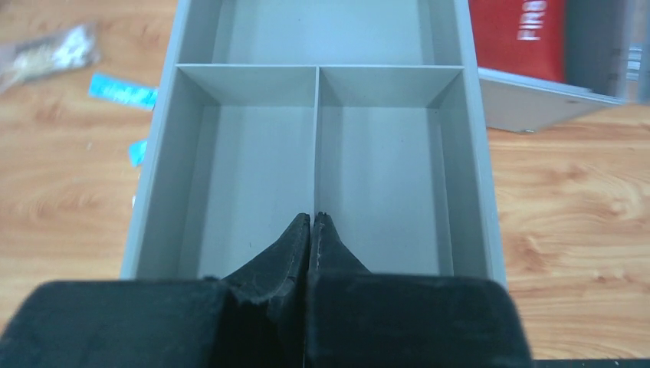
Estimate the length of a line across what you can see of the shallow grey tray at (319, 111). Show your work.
Real size: about 14.2 cm
Opposite edges: (149, 136), (486, 142)
Size in pixels = sqrt((486 - 149)^2 + (142 - 136)^2) = 337 px
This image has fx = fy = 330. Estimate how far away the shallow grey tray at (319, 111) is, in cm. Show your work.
Distance = focal length * real size / size in pixels = 330 * 14.2 / 337 = 13.9 cm
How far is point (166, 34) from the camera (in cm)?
37.2
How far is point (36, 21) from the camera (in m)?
0.37
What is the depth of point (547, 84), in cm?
25.8
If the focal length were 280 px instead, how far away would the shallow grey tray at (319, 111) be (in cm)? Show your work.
Distance = focal length * real size / size in pixels = 280 * 14.2 / 337 = 11.8 cm
